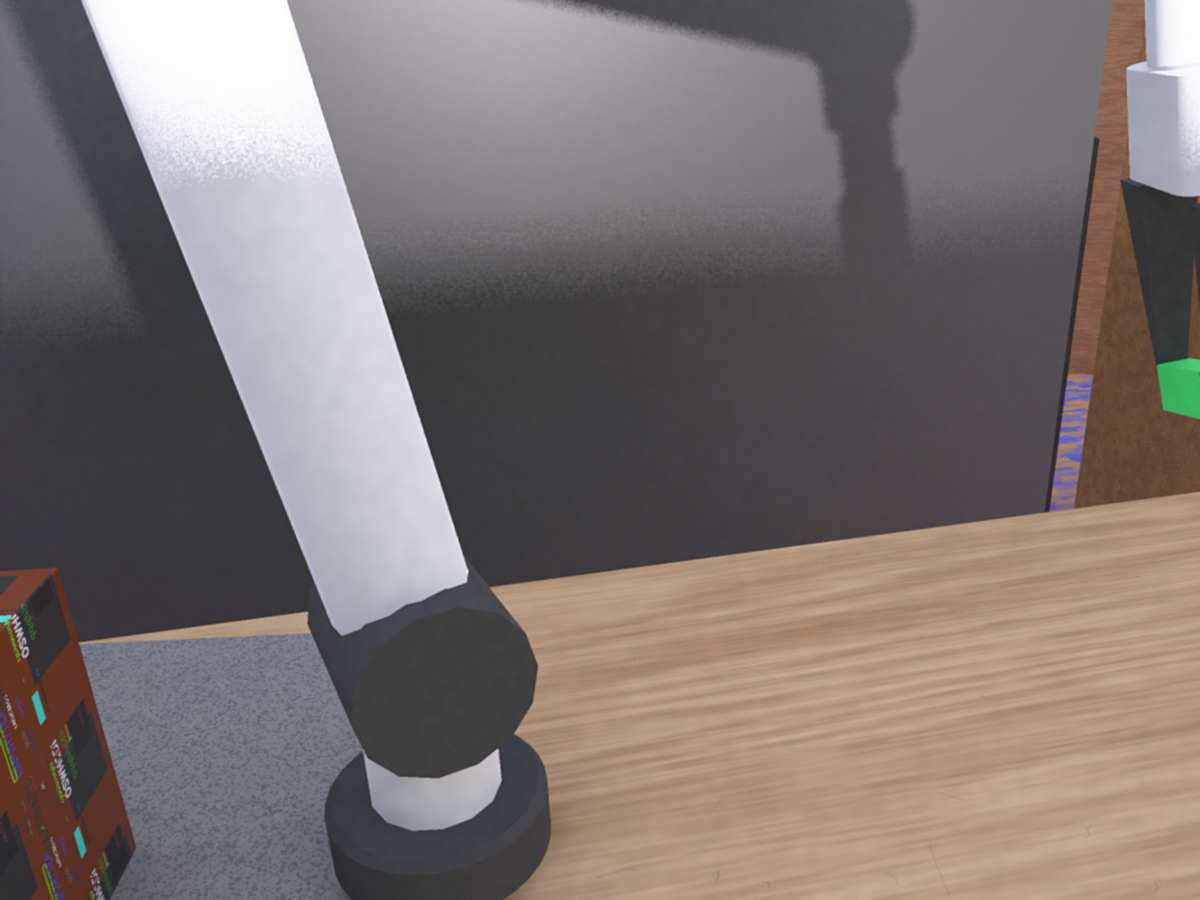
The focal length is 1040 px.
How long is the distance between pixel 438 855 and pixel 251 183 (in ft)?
0.93

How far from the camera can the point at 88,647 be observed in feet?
2.20

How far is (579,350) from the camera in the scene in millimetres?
1031

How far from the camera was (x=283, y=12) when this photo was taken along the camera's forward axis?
33.4cm

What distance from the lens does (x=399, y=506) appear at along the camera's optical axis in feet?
1.30

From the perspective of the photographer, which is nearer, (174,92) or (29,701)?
(174,92)

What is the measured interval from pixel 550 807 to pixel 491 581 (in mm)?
602

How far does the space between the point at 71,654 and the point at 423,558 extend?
17.0 centimetres

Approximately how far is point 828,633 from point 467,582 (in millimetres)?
295

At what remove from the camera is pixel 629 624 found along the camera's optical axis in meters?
0.67

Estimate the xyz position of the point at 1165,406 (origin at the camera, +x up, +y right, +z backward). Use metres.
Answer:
(0.028, 0.362, -0.665)

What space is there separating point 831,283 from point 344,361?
2.536 ft

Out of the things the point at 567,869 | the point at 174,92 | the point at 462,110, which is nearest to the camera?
the point at 174,92

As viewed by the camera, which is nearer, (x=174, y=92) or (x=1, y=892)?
(x=174, y=92)

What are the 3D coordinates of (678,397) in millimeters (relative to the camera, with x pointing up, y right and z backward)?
(54, 81, -1070)

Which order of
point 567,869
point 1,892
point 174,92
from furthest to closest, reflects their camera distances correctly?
point 567,869, point 1,892, point 174,92

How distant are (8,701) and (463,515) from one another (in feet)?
2.24

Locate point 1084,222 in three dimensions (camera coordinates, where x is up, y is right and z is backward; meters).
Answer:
(0.524, 1.116, -2.395)

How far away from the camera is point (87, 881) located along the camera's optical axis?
1.482 feet

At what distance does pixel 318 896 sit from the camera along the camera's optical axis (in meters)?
0.47

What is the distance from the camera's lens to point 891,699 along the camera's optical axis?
0.58 meters

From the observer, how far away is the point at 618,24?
0.93 metres

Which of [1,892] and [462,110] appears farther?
[462,110]
